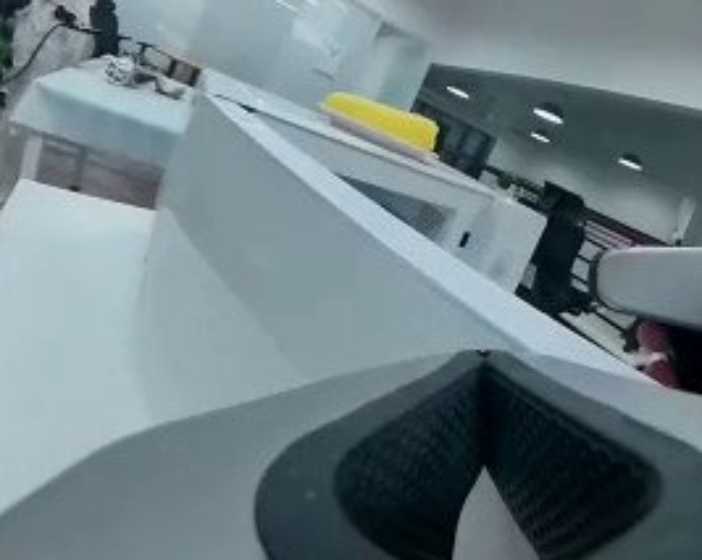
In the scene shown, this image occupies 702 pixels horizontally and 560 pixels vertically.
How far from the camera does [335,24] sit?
481.8cm

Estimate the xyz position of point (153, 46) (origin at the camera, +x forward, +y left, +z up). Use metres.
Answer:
(4.360, 2.587, 2.618)

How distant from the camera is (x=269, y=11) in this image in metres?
4.532

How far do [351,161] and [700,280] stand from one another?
12.96 inches

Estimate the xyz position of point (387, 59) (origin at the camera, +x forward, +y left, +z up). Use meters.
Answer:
(5.200, -0.393, 3.162)

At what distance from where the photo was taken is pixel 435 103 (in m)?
5.411

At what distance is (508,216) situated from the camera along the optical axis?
47.9 centimetres

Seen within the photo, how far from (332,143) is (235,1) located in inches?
212.14

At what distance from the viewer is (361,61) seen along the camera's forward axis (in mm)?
5156

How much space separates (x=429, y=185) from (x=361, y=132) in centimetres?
11.3

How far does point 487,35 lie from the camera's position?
13.705 feet

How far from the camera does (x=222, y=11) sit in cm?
439.3

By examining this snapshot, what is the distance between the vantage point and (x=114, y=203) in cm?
67.2

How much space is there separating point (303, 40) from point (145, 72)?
13.162 ft

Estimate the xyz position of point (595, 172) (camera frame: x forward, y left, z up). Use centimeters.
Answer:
(526.6, -379.3, 156.6)

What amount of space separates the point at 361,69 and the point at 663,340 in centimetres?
587.6

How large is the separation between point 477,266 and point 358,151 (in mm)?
225

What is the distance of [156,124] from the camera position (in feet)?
3.970
